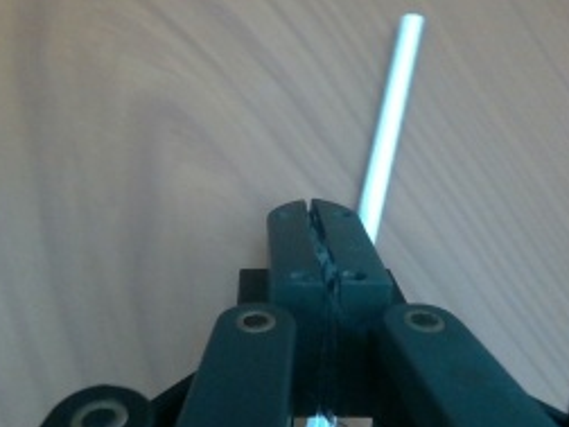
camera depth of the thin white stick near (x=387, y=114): 4.8 inches
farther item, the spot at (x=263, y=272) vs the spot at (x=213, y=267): the spot at (x=213, y=267)
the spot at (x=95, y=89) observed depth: 4.8 inches
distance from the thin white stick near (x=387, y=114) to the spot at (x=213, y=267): 2.2 inches
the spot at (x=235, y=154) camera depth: 4.7 inches
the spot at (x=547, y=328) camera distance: 4.4 inches
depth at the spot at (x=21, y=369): 4.3 inches
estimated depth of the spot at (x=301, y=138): 4.7 inches
